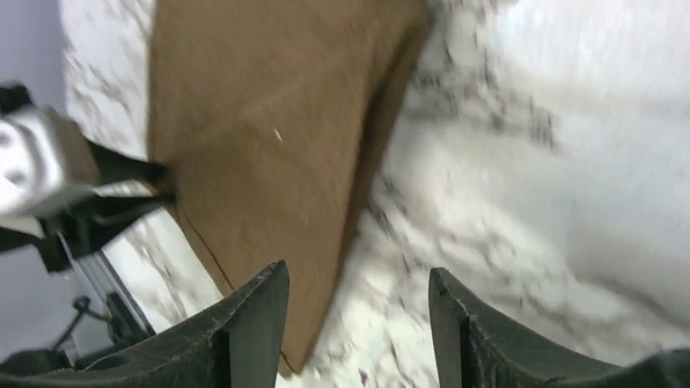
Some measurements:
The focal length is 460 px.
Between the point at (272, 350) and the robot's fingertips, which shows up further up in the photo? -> The robot's fingertips are further up in the photo.
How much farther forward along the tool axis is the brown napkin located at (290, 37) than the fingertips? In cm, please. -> Roughly 14.3 centimetres ahead of the tips.
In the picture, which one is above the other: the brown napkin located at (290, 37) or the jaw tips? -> The brown napkin located at (290, 37) appears above the jaw tips in the picture.
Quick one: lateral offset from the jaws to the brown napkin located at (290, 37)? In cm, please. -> I'd say 3.7 centimetres to the left.
